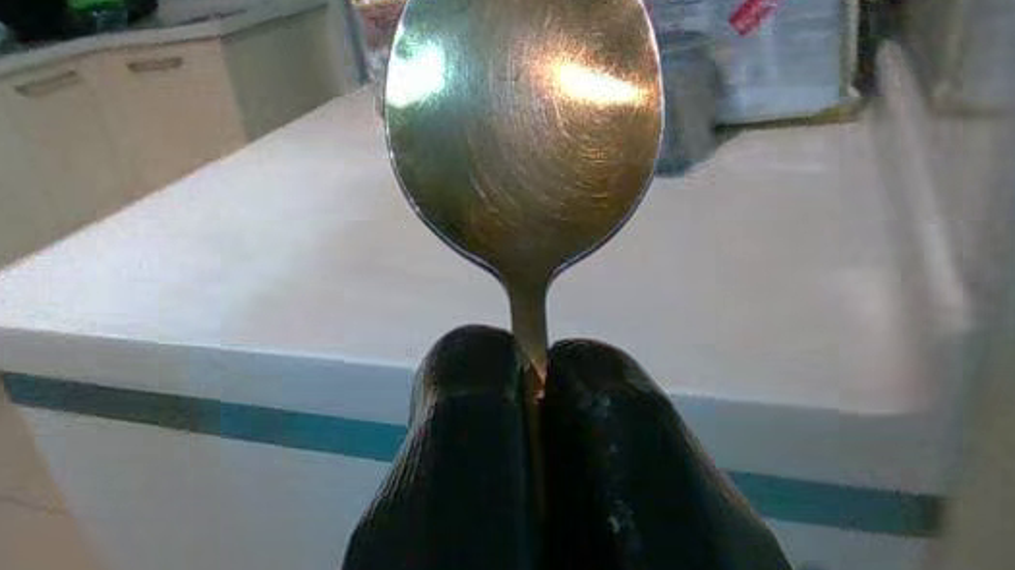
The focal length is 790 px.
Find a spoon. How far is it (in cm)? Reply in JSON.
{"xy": [521, 99], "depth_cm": 11.5}
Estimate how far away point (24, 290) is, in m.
0.510
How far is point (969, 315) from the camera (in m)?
0.262
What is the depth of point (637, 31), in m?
0.116
